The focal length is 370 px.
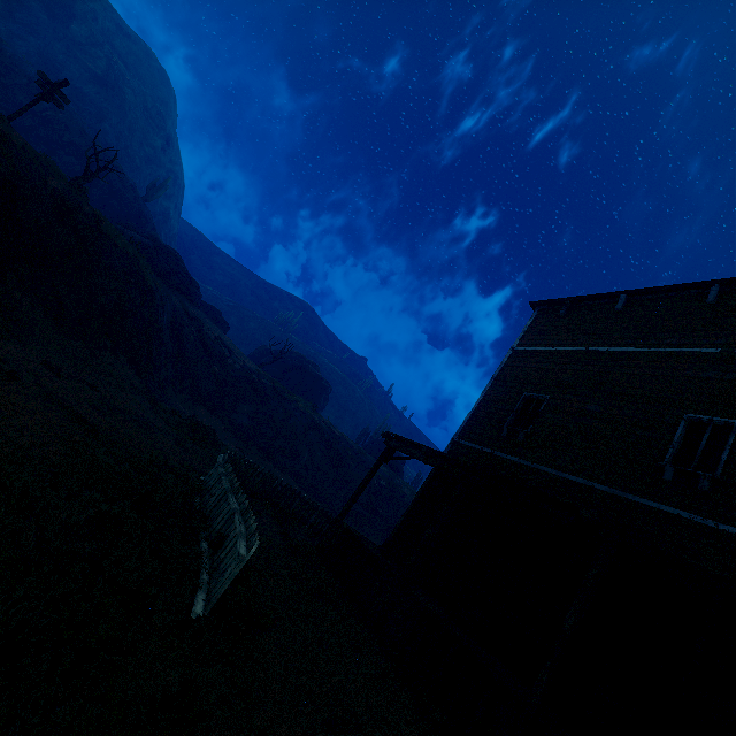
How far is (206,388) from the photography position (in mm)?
24531

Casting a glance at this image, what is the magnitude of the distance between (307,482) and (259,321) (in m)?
49.8

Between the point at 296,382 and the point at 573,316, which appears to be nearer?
the point at 573,316

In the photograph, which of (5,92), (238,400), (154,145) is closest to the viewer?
(238,400)

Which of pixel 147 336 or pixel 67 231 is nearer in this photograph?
pixel 67 231

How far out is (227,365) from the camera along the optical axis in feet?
92.4

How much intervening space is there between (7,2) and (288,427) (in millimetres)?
52029

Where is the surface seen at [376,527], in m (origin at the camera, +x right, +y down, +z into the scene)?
(0.58, 10.76, 24.86)

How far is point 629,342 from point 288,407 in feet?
75.9

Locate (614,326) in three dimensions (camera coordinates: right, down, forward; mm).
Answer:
(7190, -1223, 10727)

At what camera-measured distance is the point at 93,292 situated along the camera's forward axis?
13.9 meters

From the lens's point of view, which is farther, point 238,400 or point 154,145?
point 154,145

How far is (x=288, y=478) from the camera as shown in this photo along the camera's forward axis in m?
23.6

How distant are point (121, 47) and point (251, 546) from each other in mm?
75353

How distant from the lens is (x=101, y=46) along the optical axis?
4525cm

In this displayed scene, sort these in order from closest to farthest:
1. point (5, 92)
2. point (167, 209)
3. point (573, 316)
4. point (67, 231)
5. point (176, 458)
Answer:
point (176, 458)
point (573, 316)
point (67, 231)
point (5, 92)
point (167, 209)

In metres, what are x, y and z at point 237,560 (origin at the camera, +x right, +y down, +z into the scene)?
(-1.64, 2.41, 4.61)

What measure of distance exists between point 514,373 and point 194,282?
2978 cm

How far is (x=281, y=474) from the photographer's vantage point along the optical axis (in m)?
23.4

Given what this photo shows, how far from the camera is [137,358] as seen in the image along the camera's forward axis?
1584 centimetres

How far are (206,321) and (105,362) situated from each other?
17983mm

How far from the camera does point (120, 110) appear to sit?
1766 inches

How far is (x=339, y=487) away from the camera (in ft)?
88.1
